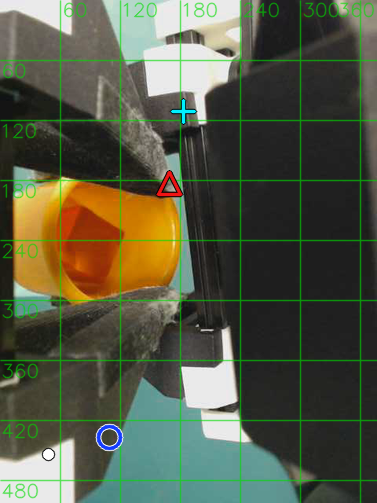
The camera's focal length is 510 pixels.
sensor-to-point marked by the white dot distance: 7.8cm.
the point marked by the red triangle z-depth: 15.5cm.
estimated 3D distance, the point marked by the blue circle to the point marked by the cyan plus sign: 10.2cm.
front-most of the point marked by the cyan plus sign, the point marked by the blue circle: The point marked by the blue circle.
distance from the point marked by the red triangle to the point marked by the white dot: 9.4cm.
